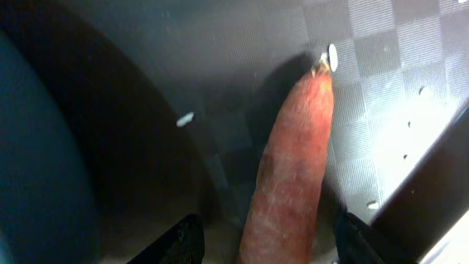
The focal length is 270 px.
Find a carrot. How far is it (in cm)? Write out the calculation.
Position in the image: (278, 232)
Endpoints: (259, 167), (321, 180)
Size in pixels = sqrt((321 - 259)^2 + (180 - 167)^2) = 63 px
Real size ≈ 1.8 cm
Depth = focal length * real size / size in pixels = 270 * 1.8 / 63 = 7.7 cm
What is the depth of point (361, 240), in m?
0.072
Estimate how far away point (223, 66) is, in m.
0.084
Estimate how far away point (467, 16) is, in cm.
7.6
